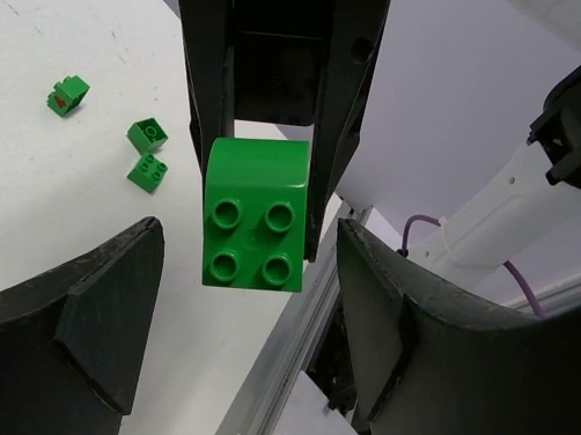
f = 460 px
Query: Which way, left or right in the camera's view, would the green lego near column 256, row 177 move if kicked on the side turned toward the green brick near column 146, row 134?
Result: right
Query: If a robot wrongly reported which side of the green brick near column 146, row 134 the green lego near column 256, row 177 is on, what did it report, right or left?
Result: left
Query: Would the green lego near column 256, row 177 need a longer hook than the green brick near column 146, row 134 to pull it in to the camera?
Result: no
